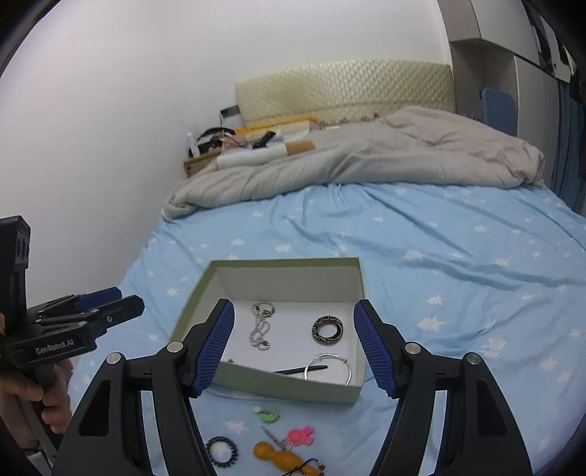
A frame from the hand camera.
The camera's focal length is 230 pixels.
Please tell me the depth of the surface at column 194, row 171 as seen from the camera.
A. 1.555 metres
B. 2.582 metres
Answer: A. 1.555 metres
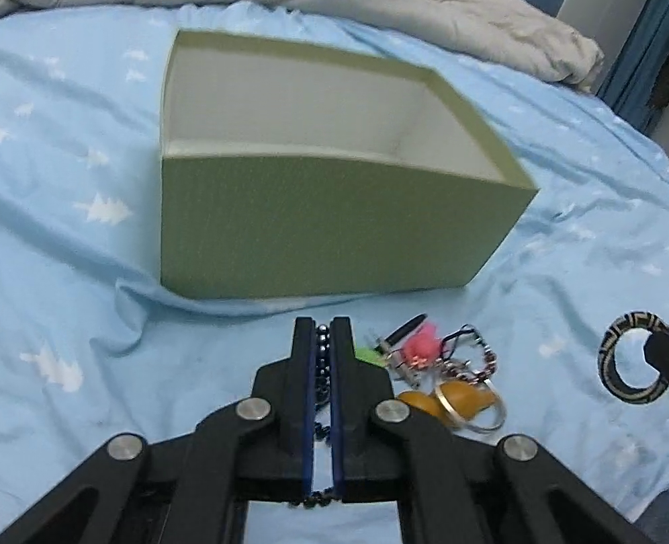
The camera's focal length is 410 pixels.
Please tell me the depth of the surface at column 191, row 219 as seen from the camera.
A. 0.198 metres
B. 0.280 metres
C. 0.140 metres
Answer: A. 0.198 metres
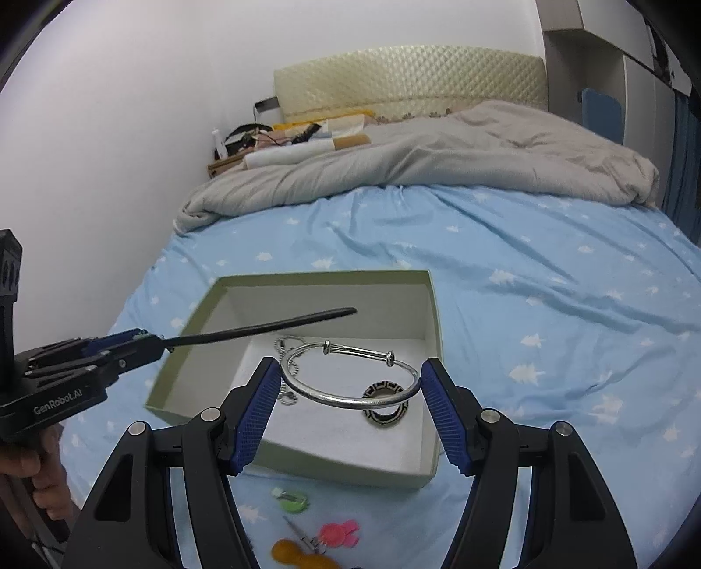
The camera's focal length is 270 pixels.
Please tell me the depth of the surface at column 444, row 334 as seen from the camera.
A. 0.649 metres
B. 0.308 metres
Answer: B. 0.308 metres
